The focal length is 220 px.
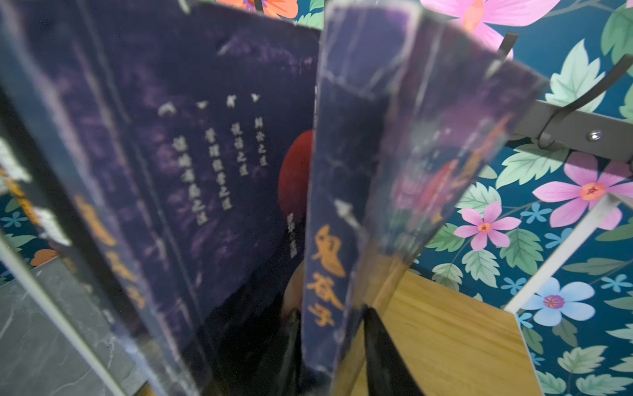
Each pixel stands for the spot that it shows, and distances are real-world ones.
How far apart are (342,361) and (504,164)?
0.998ft

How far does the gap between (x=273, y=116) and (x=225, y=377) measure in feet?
0.28

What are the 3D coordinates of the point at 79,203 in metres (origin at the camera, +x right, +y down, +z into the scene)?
(-0.050, 0.001, 0.051)

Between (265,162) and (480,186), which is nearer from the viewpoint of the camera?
(265,162)

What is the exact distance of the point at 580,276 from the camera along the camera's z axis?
0.923 ft

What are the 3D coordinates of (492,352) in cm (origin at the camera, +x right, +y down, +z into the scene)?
(16.7, 13.7, 20.7)

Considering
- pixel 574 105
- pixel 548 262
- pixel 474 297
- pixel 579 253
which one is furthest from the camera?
pixel 474 297

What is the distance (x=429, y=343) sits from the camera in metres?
0.21

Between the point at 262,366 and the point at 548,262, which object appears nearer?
the point at 262,366

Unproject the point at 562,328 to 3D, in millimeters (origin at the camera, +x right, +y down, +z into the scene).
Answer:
(371, 184, 320)

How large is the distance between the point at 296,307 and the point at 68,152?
0.10 m

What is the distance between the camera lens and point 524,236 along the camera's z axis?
0.944ft

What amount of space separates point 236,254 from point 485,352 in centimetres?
25.6

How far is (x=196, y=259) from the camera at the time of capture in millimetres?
63

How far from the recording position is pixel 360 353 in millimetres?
80

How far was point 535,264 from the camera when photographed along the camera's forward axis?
0.30 m

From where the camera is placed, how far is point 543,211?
0.872 feet

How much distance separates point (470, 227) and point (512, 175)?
0.277ft

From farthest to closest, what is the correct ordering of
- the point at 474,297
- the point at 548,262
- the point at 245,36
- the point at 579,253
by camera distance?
the point at 474,297 > the point at 579,253 > the point at 548,262 > the point at 245,36

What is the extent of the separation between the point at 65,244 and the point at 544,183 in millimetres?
390

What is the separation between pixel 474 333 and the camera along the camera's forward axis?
8.64 inches

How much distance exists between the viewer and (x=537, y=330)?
1.106 feet

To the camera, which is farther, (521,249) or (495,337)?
(521,249)
